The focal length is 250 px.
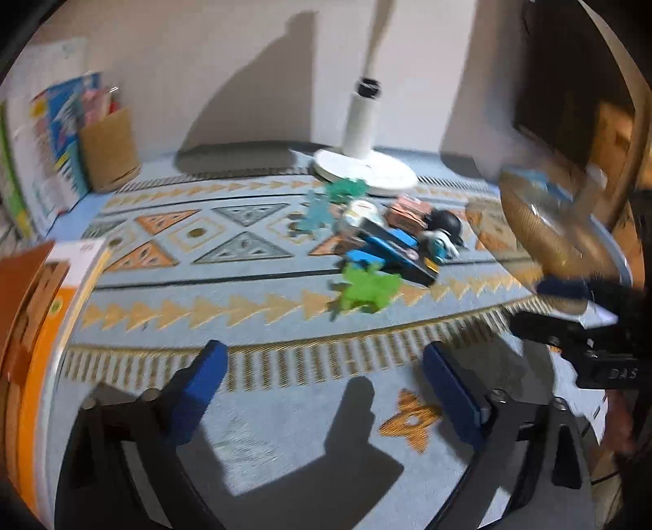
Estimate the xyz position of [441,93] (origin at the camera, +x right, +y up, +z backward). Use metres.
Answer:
(0.224, 0.338, -0.344)

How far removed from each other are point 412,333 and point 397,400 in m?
0.052

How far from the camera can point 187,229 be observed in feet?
0.713

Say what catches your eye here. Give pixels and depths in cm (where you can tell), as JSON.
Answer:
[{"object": "orange-brown block", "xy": [408, 212], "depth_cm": 24.5}, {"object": "orange box", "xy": [45, 326]}, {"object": "cardboard holder", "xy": [108, 151]}, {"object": "black ball", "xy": [446, 222], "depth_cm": 22.7}, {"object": "brown woven basket", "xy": [542, 228]}, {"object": "green lizard", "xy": [367, 288], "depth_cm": 17.3}]

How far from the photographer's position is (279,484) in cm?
9.0

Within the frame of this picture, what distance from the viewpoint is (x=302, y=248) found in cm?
21.5

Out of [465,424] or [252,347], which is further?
[252,347]

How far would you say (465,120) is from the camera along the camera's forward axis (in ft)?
1.267

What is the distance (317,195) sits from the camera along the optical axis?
282 mm

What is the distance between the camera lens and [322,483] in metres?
0.093

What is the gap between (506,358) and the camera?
0.503 feet

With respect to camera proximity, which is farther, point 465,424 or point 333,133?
point 333,133

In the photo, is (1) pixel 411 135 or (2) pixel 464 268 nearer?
(2) pixel 464 268

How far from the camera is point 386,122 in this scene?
38.6 cm

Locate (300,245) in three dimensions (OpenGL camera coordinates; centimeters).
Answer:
(-1.9, 2.3, -21.8)

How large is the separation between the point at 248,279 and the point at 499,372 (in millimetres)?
207

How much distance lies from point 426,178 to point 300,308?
34.2 cm
